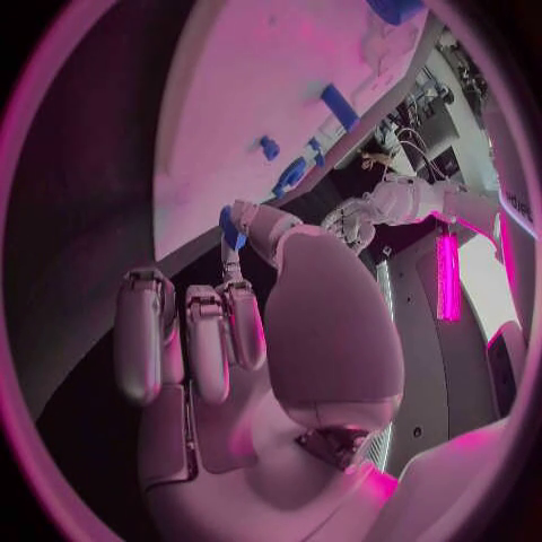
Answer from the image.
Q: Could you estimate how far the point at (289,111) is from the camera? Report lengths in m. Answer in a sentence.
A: It's about 0.096 metres away.
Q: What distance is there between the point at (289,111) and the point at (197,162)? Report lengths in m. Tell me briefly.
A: Close to 0.080 metres.
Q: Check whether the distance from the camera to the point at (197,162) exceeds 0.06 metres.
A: Yes
